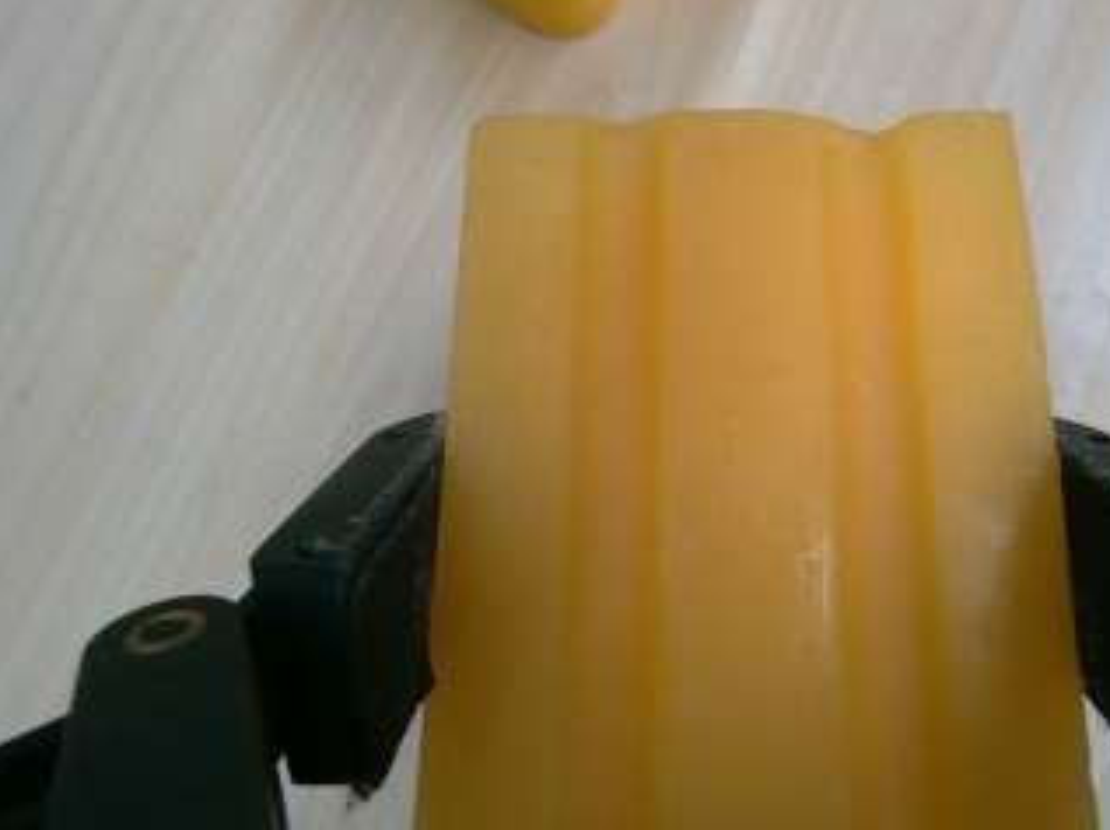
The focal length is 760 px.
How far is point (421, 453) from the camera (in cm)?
8.2
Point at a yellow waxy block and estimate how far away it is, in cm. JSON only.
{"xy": [754, 646], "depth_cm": 7.6}
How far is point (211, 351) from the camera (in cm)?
18.6
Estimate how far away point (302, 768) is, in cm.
6.9
